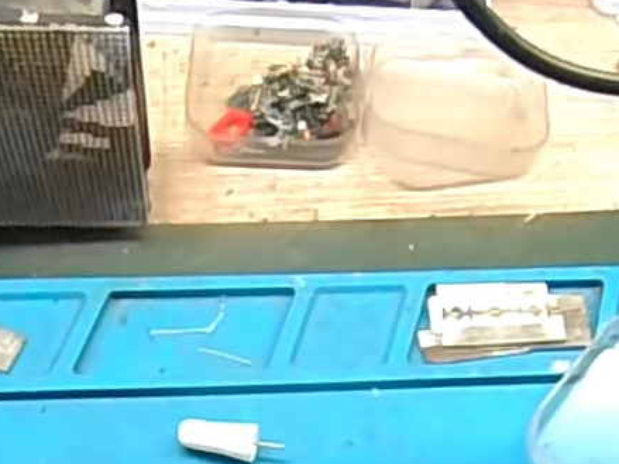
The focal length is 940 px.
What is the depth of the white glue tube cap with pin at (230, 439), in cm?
27.9
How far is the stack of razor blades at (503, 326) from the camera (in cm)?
30.5
